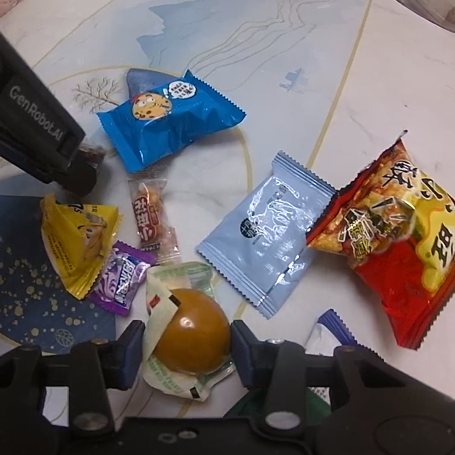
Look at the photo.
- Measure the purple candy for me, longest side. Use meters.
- I'd say 0.042m.
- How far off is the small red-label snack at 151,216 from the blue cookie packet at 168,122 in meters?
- That's roughly 0.061m.
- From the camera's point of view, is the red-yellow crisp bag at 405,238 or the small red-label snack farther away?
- That's the small red-label snack.
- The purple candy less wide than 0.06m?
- Yes
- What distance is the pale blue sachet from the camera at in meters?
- About 0.185m from the camera.
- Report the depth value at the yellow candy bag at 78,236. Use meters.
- Looks like 0.174m.
